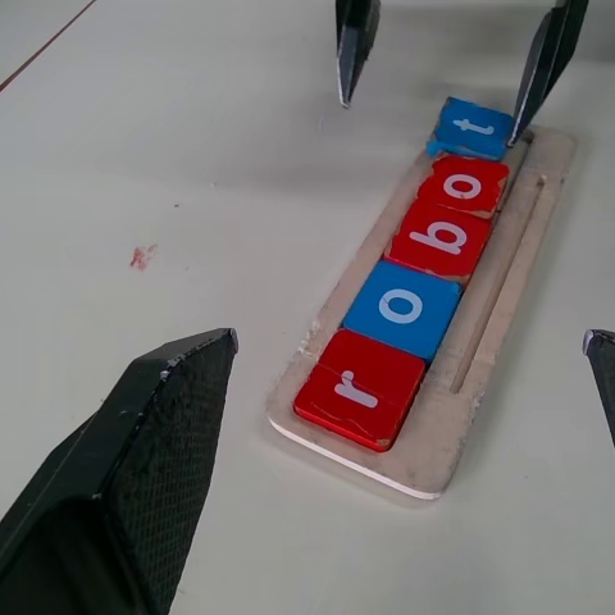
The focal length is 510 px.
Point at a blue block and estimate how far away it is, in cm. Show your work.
Pixel: (402, 308)
Opposite edges: (362, 289), (447, 325)
Apparent span = √((447 - 362)² + (325 - 289)²) = 92 px
Real span ≈ 3.1 cm
Depth = focal length · real span / apparent span = 510 · 3.1 / 92 = 17.2 cm
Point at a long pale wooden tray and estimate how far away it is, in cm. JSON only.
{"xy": [419, 464], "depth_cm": 14.3}
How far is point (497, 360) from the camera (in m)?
0.166
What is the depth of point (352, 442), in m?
0.147
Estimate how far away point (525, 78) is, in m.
0.208
